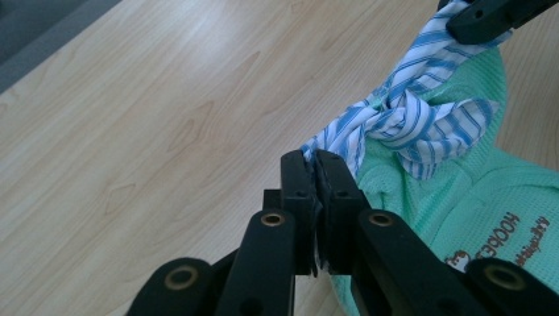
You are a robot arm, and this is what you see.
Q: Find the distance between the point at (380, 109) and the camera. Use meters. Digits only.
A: 0.111
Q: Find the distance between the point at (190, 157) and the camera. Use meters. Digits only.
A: 0.242
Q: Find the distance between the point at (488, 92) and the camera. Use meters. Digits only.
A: 0.132
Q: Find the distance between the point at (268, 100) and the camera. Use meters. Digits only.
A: 0.261
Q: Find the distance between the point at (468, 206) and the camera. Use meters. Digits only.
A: 0.207
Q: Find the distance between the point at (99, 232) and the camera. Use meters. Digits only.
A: 0.220
